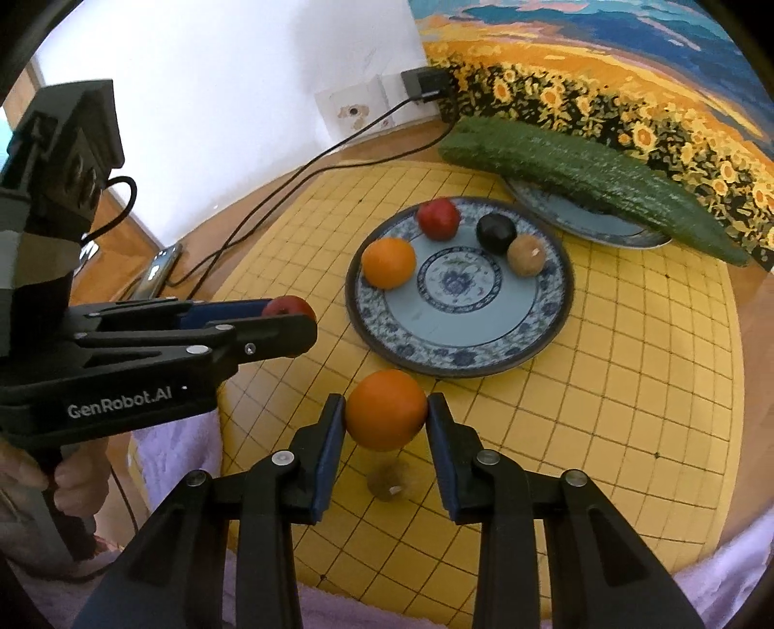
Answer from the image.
the patterned plate near <463, 317> is the destination; in depth from the camera, the orange near <385, 411> goes farther
With respect to the long green cucumber, the patterned plate near <463, 317> is positioned to the left in the frame.
Along the image's vertical axis, the long green cucumber is displaced from the orange near <385, 411> in this direction: up.
